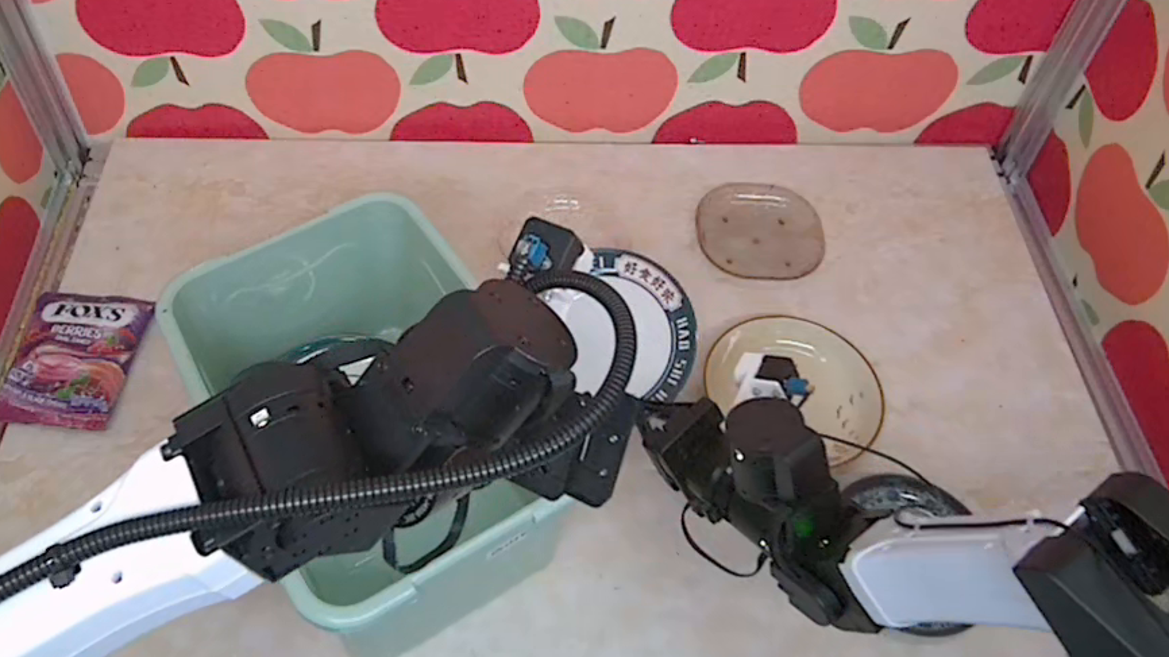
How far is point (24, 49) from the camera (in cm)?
112.7
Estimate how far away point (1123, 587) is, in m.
0.477
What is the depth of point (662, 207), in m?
1.177
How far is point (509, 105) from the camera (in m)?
1.229
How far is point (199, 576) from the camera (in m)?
0.399
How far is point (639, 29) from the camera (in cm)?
114.8
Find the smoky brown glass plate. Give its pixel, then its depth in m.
(748, 230), 1.157 m
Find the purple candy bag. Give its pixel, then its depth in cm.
(68, 364), 100.3 cm
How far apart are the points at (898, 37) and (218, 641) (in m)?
0.970
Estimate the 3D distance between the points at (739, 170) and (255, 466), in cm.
91.1
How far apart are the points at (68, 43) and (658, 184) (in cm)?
71.8
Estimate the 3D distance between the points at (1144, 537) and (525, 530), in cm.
38.5
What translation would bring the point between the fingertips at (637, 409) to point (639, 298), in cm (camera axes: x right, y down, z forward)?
0.6, -10.1, 3.0
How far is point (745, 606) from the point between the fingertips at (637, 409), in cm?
19.5
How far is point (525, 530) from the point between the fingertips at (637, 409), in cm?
22.7
